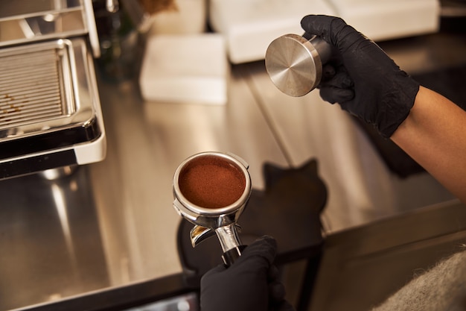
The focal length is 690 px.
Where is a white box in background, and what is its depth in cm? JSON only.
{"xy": [185, 68], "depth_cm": 94.6}
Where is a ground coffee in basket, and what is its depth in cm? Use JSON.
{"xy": [211, 182], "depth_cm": 62.2}
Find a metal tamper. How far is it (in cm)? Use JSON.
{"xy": [296, 63], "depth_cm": 65.0}
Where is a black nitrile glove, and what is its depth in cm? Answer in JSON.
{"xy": [362, 76], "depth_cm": 68.9}
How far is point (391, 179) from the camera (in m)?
0.87
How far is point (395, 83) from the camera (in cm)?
68.0
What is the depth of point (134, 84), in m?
0.99
